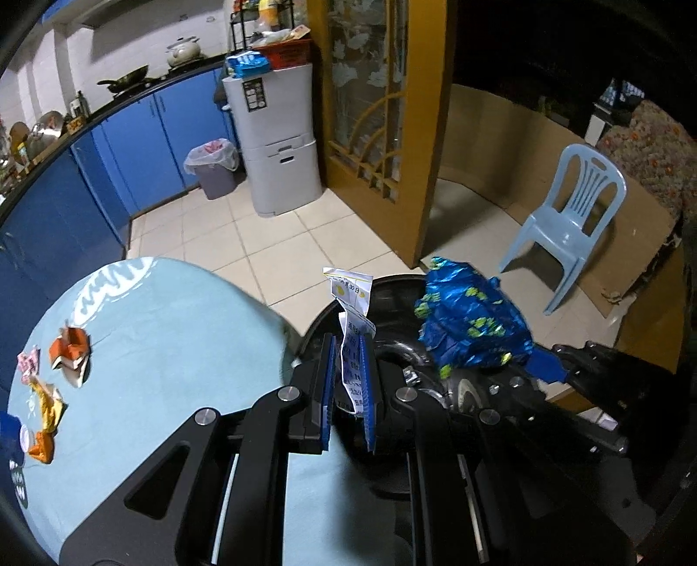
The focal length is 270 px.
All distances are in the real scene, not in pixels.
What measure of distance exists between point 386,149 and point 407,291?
2.326 ft

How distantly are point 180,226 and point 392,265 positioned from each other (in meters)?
1.17

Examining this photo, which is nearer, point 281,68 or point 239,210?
point 281,68

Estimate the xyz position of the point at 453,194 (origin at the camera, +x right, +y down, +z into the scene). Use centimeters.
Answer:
(56.8, -45.6, 131.2)

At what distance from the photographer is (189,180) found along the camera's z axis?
143.3 centimetres

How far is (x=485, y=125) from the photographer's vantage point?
3.696 feet

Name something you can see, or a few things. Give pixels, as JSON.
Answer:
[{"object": "white printed paper wrapper", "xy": [354, 324]}]

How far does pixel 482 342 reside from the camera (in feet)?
0.31

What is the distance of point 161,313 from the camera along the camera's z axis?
0.22 m

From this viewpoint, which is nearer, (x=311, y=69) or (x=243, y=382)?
(x=243, y=382)

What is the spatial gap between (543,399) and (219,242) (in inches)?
51.70

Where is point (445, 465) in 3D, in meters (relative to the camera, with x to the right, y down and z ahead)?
(0.023, 0.043, 0.048)

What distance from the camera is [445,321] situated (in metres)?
0.11

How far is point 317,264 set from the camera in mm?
1064

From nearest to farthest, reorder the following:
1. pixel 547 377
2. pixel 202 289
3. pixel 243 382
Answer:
pixel 547 377 → pixel 243 382 → pixel 202 289

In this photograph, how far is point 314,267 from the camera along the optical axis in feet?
3.46

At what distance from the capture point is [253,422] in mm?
63

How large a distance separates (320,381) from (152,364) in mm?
203
